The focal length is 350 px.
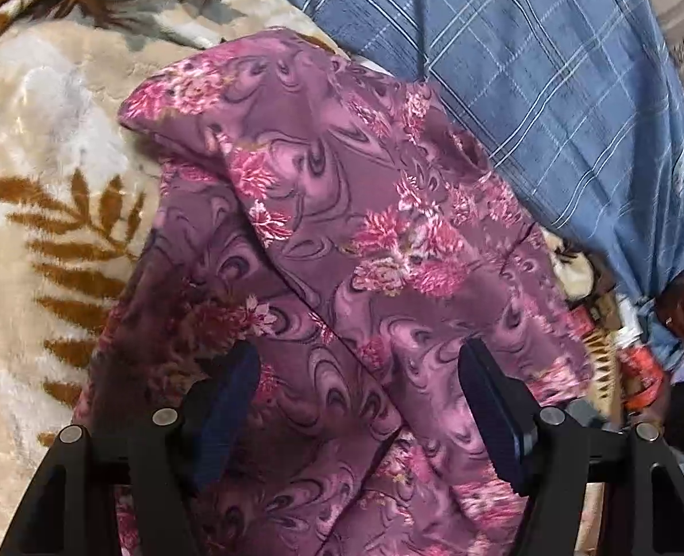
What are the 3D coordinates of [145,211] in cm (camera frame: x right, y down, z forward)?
(-9.0, -2.9, 14.2)

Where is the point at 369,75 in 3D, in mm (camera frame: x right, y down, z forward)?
(23, -180, 279)

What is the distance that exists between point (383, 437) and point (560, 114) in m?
0.441

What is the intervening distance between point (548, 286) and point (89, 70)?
1.490 ft

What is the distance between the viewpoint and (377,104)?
285mm

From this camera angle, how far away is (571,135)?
15.07 inches

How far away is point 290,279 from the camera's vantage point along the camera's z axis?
0.497 feet

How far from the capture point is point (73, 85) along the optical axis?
0.113m

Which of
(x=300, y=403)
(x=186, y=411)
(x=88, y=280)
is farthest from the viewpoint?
(x=300, y=403)

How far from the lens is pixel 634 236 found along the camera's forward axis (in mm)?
506

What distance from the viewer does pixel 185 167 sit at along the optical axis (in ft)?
0.465

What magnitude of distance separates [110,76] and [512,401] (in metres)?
0.218

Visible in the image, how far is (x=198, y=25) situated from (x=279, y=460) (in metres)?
0.269

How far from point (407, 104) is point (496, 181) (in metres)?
0.146

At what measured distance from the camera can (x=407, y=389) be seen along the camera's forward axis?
0.162m

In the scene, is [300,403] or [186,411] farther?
[300,403]

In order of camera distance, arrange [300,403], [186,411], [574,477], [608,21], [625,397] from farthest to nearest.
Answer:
1. [625,397]
2. [608,21]
3. [300,403]
4. [186,411]
5. [574,477]

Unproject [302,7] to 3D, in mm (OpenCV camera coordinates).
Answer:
(-42, -262, 271)

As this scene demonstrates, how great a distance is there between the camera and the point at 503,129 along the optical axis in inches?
14.64

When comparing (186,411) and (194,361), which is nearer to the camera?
(186,411)

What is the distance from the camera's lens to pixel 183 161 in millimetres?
142

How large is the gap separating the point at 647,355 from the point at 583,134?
521 mm

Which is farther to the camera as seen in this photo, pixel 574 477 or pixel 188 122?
pixel 188 122
